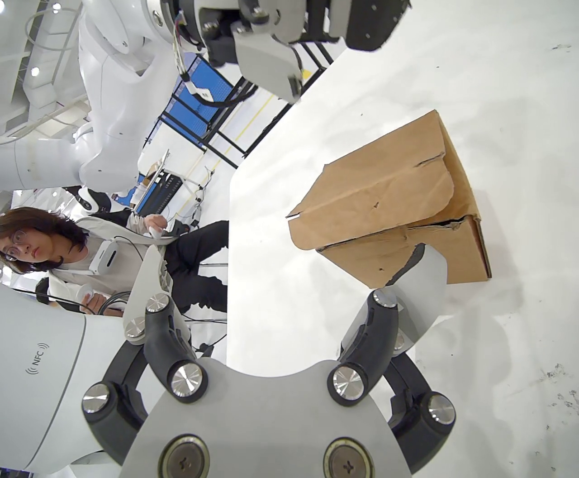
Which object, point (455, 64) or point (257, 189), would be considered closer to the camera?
point (455, 64)

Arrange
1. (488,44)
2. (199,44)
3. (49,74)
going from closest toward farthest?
(199,44) < (488,44) < (49,74)

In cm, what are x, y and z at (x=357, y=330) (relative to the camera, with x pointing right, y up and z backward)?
(2.7, -3.6, -7.4)

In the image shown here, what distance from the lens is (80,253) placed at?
80.3 cm

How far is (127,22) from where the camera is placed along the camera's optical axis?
0.592 ft

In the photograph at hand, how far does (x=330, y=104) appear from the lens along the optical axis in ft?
1.284

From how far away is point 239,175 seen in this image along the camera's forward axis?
0.582 m

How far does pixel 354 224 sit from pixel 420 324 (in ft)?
0.180

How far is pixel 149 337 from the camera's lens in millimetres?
70

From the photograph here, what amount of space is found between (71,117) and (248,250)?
5.515m

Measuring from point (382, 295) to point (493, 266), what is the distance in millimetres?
117

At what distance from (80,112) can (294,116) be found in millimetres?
5449

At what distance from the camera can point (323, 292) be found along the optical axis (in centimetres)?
22.3

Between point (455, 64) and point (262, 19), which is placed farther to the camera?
point (455, 64)

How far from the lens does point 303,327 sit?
0.723ft

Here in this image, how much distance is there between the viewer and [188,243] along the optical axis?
101.7 centimetres

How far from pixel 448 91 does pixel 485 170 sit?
4.54 inches

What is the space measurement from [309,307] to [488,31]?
0.359 m

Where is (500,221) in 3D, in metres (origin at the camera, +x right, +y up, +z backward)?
(0.151, 0.002, -0.138)

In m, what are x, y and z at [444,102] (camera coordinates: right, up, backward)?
(0.172, 0.128, -0.215)

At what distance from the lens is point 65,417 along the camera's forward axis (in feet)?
0.724

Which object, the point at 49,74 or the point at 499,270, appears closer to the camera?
the point at 499,270

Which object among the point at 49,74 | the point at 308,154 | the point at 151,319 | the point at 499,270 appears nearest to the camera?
the point at 151,319
